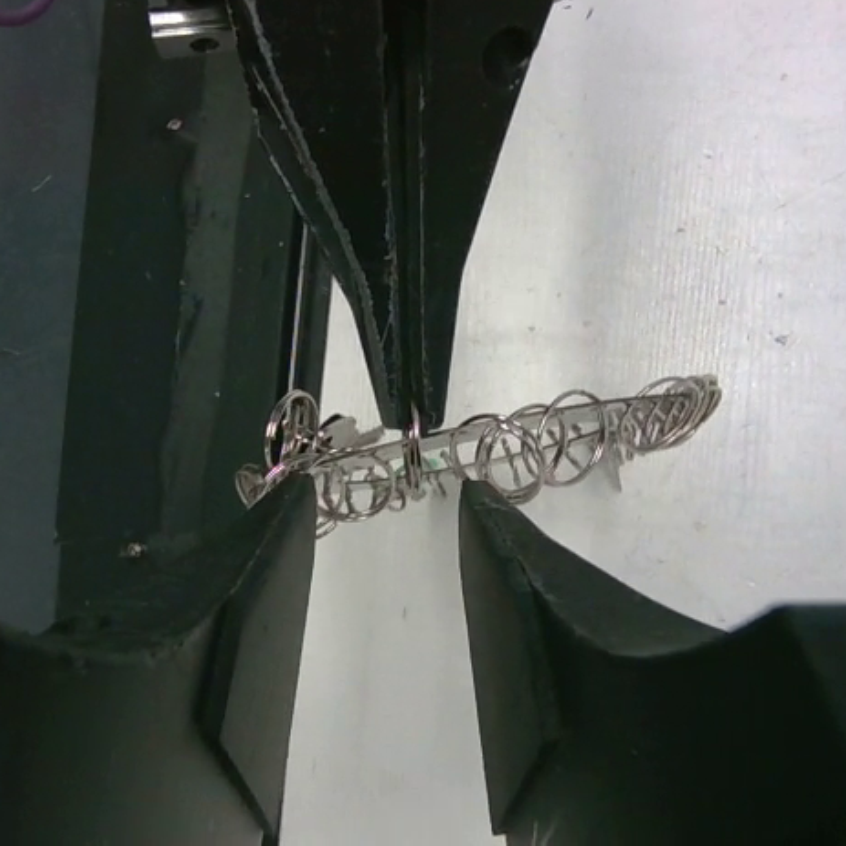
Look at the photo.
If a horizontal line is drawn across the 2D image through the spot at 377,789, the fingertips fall above it.
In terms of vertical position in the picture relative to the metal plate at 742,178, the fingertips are further down.
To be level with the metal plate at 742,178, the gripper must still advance 0.22m.
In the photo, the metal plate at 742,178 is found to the right of the gripper.
